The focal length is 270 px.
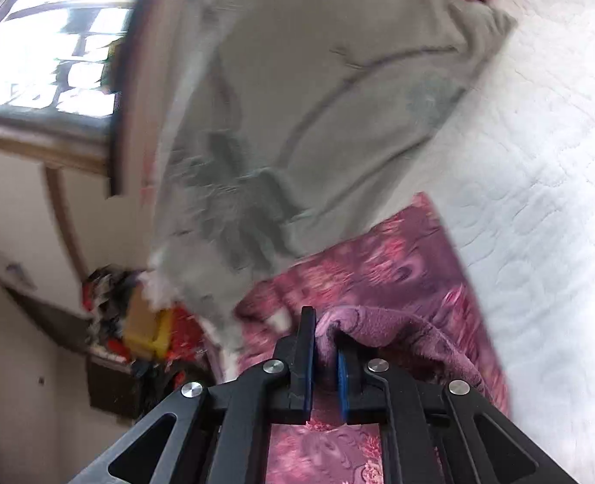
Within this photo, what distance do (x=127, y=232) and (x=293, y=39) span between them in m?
0.945

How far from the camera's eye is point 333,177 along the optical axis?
0.713 feet

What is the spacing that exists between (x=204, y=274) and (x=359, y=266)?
239mm

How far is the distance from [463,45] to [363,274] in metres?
0.198

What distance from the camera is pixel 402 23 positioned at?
0.432 ft

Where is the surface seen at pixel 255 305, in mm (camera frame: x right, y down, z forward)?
(-52, 78, 317)

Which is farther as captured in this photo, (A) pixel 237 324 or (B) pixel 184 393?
(A) pixel 237 324

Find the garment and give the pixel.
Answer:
(380,276)

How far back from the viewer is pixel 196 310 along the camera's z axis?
0.423 metres

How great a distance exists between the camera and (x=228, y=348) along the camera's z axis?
437 millimetres

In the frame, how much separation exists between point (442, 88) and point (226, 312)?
38.7 centimetres

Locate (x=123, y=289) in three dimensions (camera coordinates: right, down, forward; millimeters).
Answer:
(-751, 201, 946)

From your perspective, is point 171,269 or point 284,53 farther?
point 171,269

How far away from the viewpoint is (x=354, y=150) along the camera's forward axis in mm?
199

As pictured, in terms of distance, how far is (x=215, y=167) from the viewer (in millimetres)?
245

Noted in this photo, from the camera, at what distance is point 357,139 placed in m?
0.193

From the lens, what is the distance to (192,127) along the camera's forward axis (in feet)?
0.739

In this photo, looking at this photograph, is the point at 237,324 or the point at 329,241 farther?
the point at 237,324
